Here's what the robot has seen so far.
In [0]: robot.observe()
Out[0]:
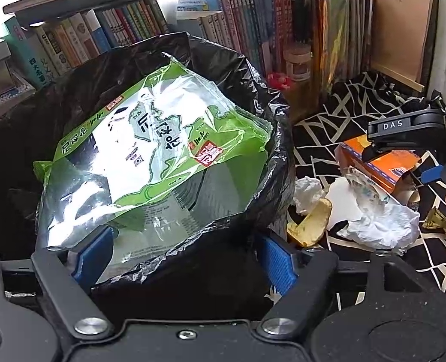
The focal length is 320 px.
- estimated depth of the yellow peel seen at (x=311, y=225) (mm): 418
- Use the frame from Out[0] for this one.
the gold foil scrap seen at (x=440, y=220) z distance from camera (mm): 381
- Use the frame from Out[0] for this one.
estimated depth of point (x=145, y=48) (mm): 310
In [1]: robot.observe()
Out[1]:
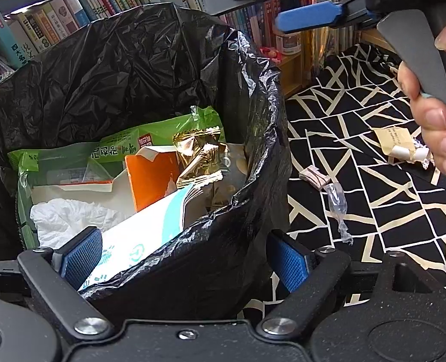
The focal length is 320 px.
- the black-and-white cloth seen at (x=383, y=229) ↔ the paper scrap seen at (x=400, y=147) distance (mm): 143
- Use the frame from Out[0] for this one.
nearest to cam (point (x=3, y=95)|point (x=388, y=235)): point (x=3, y=95)
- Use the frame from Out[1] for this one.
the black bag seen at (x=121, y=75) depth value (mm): 295
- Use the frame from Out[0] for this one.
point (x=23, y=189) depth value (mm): 272
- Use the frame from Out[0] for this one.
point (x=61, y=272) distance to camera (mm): 76
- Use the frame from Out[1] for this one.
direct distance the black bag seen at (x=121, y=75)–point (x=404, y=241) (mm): 379
